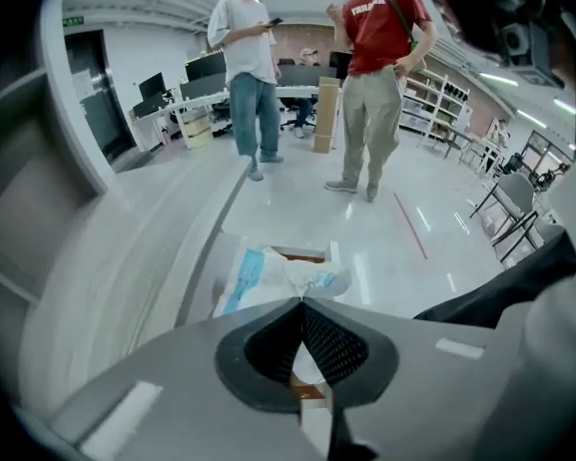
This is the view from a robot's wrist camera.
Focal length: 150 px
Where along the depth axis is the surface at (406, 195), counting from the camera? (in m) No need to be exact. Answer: Approx. 1.25 m.
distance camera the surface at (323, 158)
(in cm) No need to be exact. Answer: Approx. 173 cm.
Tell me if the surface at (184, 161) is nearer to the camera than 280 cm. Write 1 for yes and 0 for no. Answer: 1
